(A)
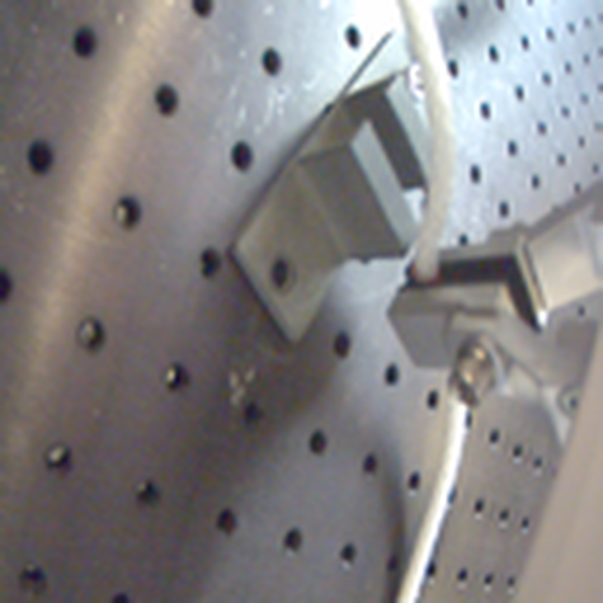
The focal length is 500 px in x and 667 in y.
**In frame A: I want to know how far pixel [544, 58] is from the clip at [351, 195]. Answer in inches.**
6.9 inches

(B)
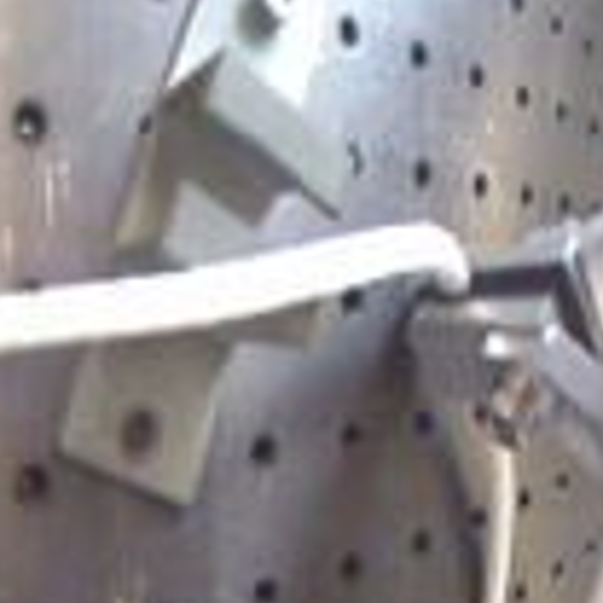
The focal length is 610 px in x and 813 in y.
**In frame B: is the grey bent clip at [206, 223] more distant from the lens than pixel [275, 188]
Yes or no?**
no

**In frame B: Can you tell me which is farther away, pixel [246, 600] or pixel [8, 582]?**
pixel [246, 600]

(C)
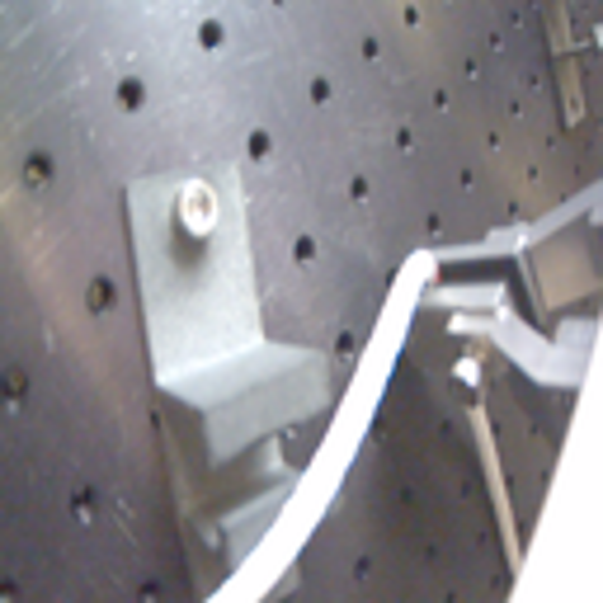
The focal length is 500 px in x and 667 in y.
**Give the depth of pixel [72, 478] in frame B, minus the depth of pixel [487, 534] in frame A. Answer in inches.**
-4.2 inches

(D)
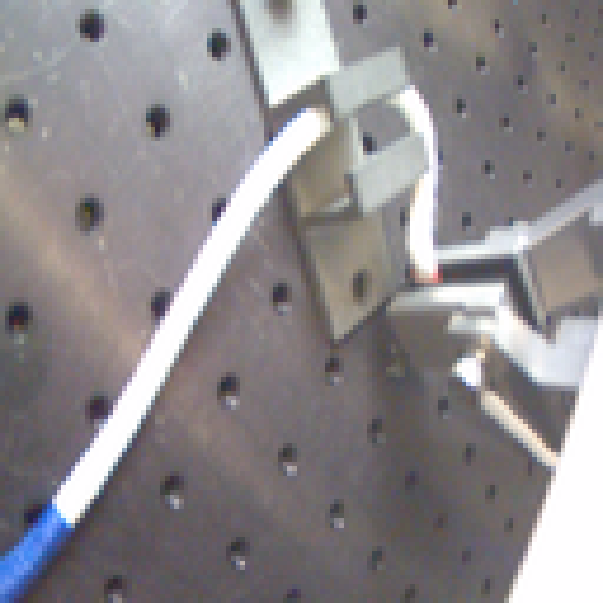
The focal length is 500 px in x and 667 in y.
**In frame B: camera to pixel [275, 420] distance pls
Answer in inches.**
5.1 inches

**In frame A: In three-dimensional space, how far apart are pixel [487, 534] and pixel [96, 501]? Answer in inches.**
6.9 inches

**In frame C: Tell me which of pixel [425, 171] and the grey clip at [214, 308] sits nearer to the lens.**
the grey clip at [214, 308]

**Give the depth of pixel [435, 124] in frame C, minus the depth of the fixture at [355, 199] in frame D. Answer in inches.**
1.9 inches

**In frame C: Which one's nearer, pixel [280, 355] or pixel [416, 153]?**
pixel [280, 355]

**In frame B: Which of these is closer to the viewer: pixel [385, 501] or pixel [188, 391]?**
pixel [188, 391]

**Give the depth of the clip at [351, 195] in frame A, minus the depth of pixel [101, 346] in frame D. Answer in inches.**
1.0 inches

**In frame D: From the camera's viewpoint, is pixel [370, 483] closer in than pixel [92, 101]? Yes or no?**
no

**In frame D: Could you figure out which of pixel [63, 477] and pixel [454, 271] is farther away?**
pixel [454, 271]

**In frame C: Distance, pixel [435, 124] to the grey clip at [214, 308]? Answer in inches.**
3.8 inches

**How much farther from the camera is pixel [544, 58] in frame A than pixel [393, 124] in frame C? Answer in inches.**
3.3 inches

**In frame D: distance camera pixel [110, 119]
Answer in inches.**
4.2 inches

